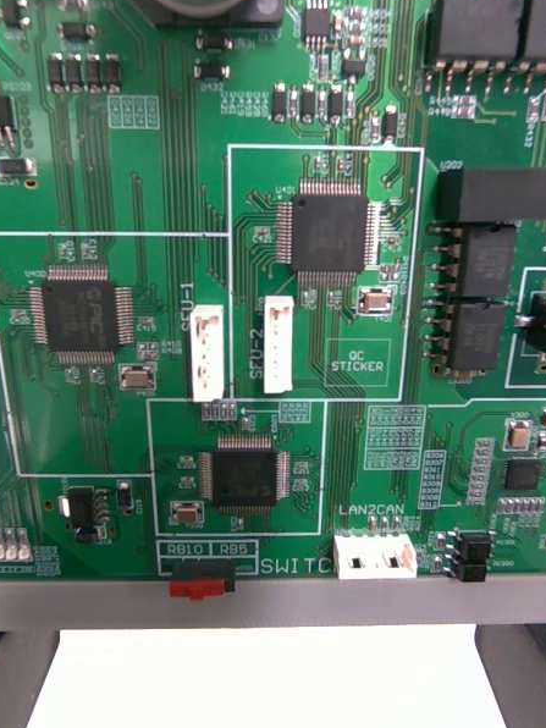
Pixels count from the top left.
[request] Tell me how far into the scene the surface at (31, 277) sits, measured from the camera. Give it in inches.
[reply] Roughly 2.5 inches.
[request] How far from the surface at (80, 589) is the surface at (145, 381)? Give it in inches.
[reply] My estimate is 1.6 inches.
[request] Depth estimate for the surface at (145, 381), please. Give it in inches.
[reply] Depth: 2.7 inches.
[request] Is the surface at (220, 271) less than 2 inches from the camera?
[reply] no
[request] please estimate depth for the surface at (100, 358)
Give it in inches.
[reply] The surface at (100, 358) sits about 2.7 inches away.
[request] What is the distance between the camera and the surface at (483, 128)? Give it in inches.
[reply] The depth is 2.4 inches.
